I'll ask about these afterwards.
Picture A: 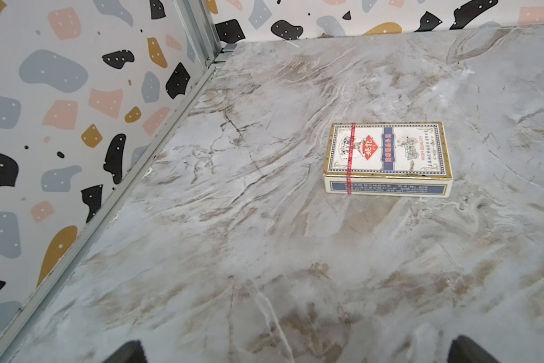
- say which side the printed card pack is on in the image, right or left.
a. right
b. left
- a
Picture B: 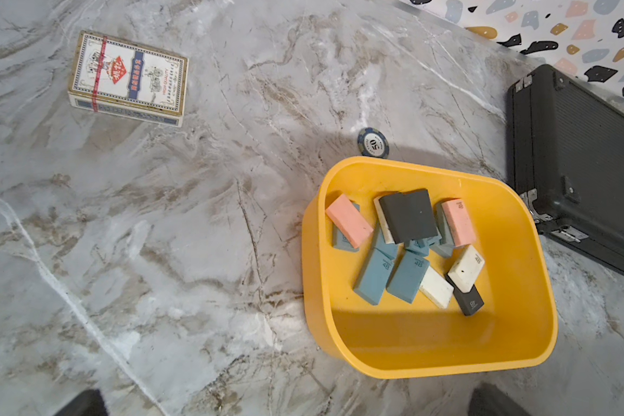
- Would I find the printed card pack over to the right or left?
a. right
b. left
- b
